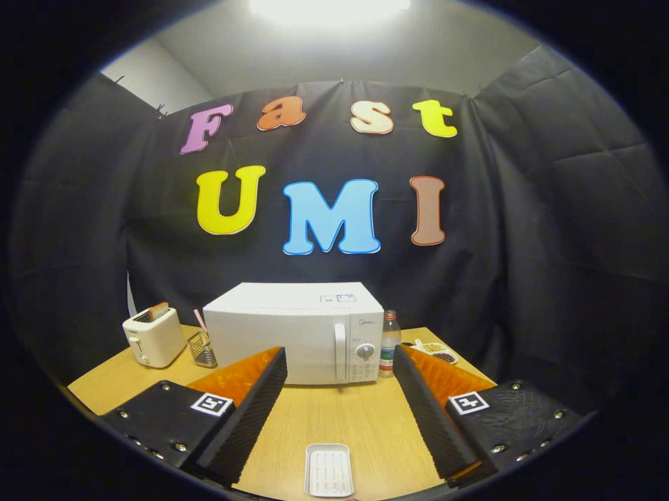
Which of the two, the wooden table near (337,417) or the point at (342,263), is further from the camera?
The point at (342,263)
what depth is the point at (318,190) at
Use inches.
27.9 inches
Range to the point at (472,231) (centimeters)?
68.9 centimeters
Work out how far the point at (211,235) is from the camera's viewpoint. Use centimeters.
71.6 centimeters
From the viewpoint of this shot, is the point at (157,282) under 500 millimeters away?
No
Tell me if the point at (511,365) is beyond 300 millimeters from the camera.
Yes
